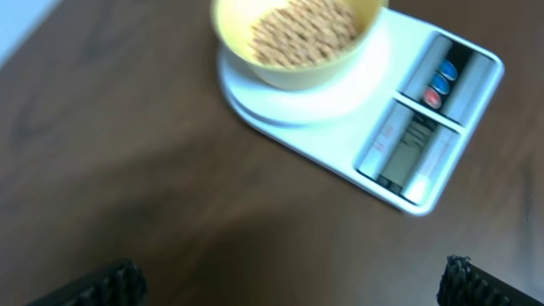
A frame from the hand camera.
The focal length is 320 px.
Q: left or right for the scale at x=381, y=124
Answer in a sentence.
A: Relative to the gripper, the scale is on the right.
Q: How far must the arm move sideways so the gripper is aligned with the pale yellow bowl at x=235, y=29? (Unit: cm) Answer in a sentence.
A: To be in line with the pale yellow bowl, the fingertips should slide 4.5 centimeters left.
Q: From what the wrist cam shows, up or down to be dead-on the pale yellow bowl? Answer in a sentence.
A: To point right at the pale yellow bowl, the image-frame shift for the gripper is up.
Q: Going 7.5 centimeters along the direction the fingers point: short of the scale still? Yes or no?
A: Yes
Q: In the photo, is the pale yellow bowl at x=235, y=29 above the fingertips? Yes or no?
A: Yes.
